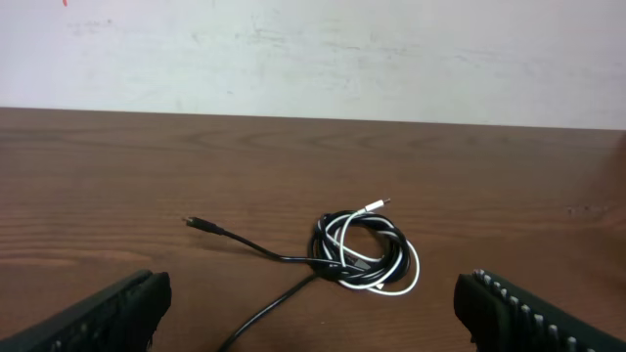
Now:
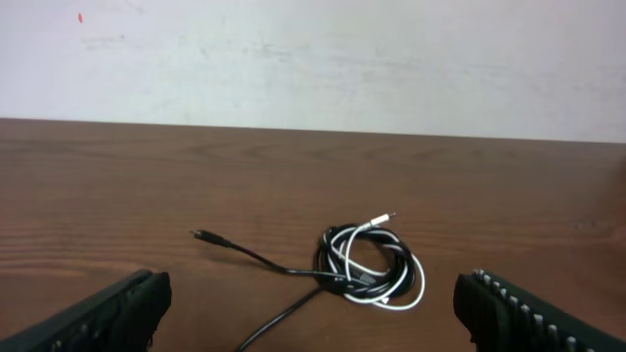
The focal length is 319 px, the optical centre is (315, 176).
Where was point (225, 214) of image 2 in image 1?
[219, 202]
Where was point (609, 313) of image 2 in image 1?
[601, 295]
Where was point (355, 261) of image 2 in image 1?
[350, 248]
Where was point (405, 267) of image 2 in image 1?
[400, 253]
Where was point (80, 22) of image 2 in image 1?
[65, 6]
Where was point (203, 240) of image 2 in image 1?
[196, 227]
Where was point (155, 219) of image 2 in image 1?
[147, 208]
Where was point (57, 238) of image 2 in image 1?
[47, 227]
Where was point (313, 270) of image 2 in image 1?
[308, 257]
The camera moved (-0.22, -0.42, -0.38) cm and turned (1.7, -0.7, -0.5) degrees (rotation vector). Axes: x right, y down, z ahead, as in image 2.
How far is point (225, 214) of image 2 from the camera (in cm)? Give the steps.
Same point in image 1: (219, 202)
Lens distortion: small
Corrected for the turn = (219, 202) rotated by (-1.7, 0.7, 0.5) degrees = (223, 211)
Parallax in y = 211 - 214 = -3 px, too small to triangulate
Depth ~ 38.3 cm
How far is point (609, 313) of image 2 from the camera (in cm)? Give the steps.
Same point in image 1: (601, 295)
Lens distortion: small
Corrected for the turn = (601, 295) rotated by (-1.7, 0.7, 0.5) degrees = (610, 310)
Parallax in y = 310 - 313 = -3 px, too small to triangulate
Depth ~ 32.8 cm
